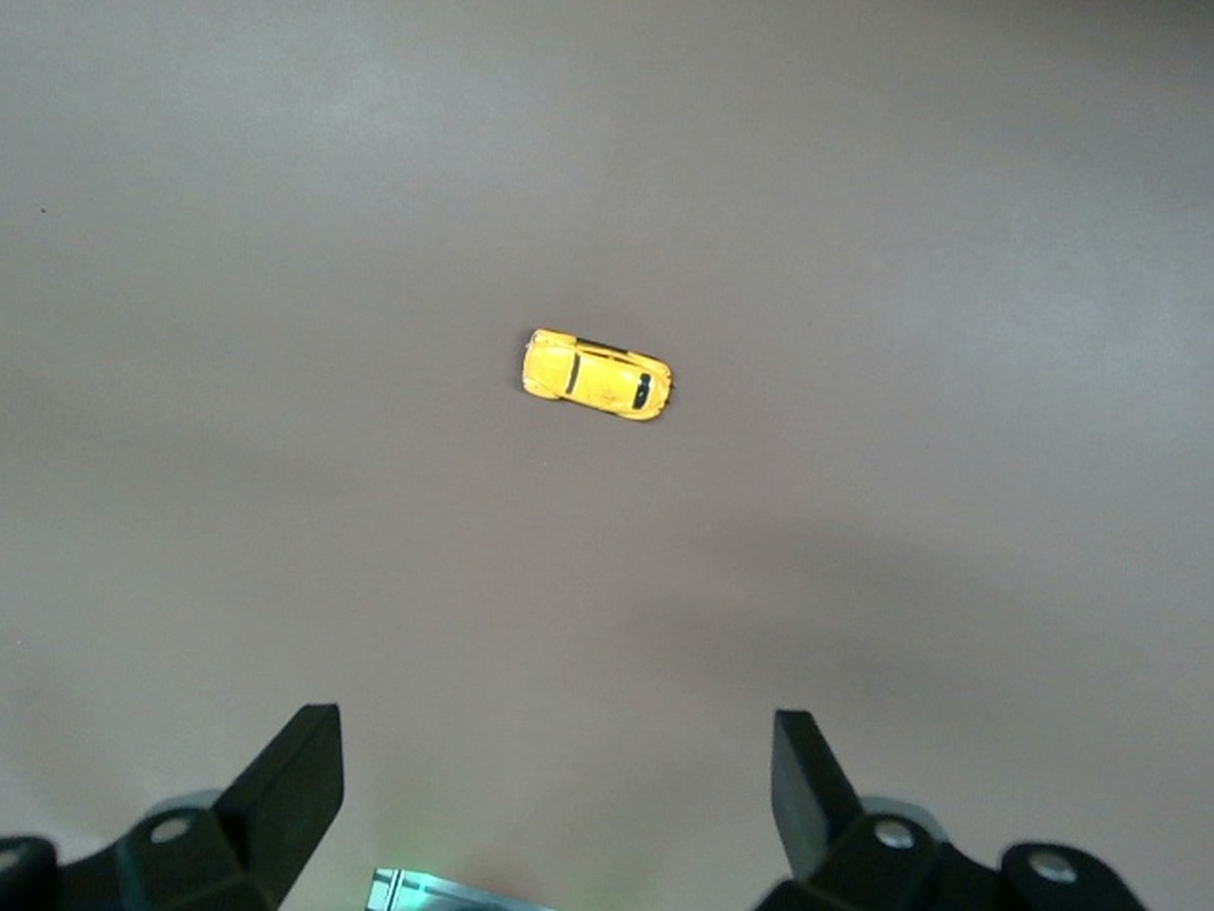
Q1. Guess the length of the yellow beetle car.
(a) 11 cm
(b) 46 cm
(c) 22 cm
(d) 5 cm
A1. a

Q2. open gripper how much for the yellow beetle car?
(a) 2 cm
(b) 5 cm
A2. b

